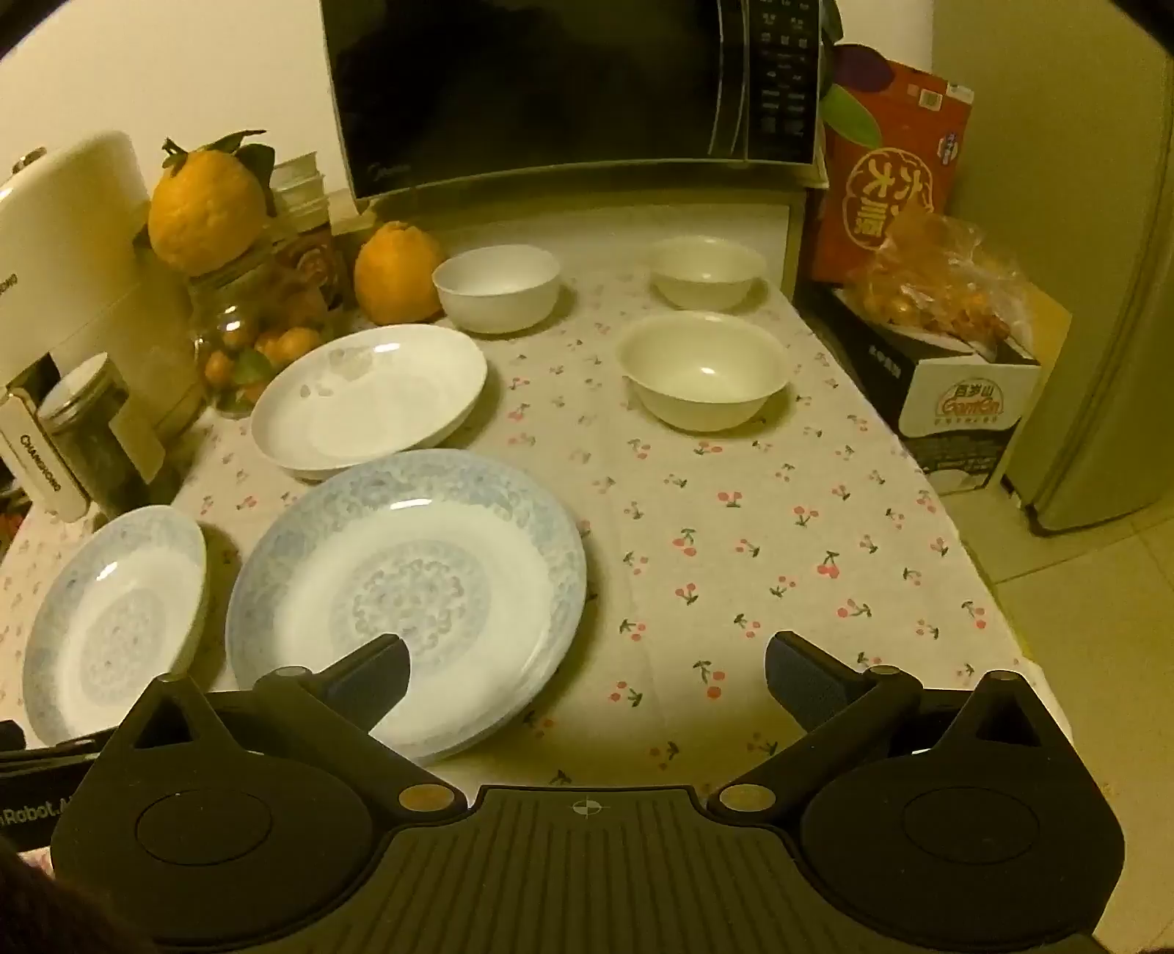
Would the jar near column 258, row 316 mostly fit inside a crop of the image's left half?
yes
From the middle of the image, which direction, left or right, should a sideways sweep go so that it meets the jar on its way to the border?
left
